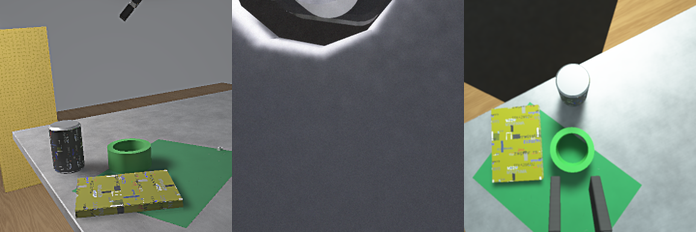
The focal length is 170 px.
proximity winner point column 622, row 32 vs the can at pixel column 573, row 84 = can at pixel column 573, row 84
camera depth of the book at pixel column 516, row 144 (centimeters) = 42.7
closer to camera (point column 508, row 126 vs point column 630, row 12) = point column 508, row 126
